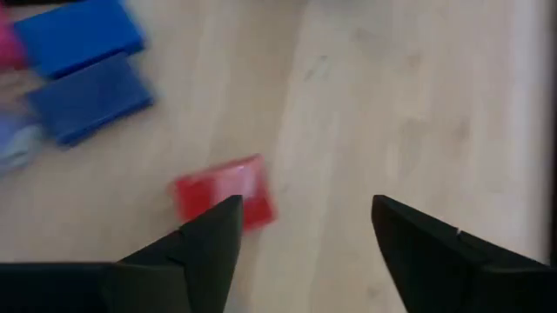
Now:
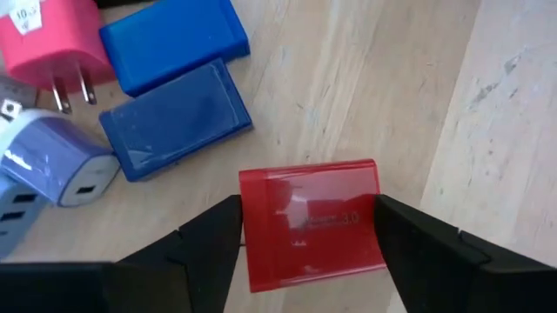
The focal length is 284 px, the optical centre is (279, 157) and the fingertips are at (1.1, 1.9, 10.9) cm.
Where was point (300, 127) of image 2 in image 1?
[190, 105]
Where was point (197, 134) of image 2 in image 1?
[110, 108]
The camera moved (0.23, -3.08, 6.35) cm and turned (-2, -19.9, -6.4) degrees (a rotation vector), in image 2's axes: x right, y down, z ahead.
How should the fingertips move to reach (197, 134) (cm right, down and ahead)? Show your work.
Match in image 1: (110, 108)
Lens distortion: small
Without the rotation = (110, 108) rotated by (2, 19.9, 6.4) degrees = (230, 93)
Shift in y = 93 - 134 = -41 px
Pixels from centre = 93 - 157 = -64 px
Depth = (focal length × move down - pixels from centre × move ahead) / shift = (284 × (-3.08) - (-64) × 6.35) / (-41) = (-874.72 - (-406.4)) / (-41) = -468.32 / (-41) = 11.4 cm
Right of the camera = (x - centre x) × depth / focal length = (197 - 279) × 11.4 / 284 = -3.3 cm
Down from the camera = (y - centre y) × depth / focal length = (134 - 157) × 11.4 / 284 = -0.9 cm
Offset = (right, down, depth) - fingertips = (-3.3, -0.9, 11.4) - (1.1, 1.9, 10.9) = (-4.4, -2.8, 0.5) cm
Is that point where the fingertips would close? no
